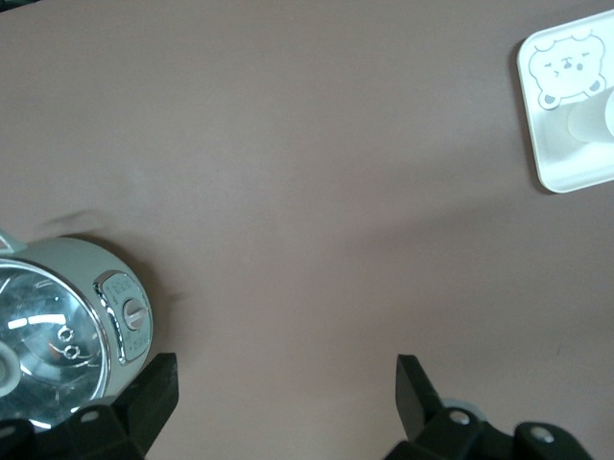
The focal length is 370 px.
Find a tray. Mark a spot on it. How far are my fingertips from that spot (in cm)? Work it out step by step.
Where the fingertips would meet: at (286, 374), depth ≈ 16.4 cm
Tray: at (561, 162), depth ≈ 52.0 cm
Ahead = object depth − fingertip depth = 52.0 − 16.4 = 35.6 cm
Right of the fingertips ≈ 36.5 cm
Down from the fingertips ≈ -16.4 cm
Distance = √(ahead² + right² + down²) = √(35.6² + 36.5² + (-16.4)²) = 53.6 cm
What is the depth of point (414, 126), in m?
0.521
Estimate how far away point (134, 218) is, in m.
0.546
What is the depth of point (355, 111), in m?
0.519
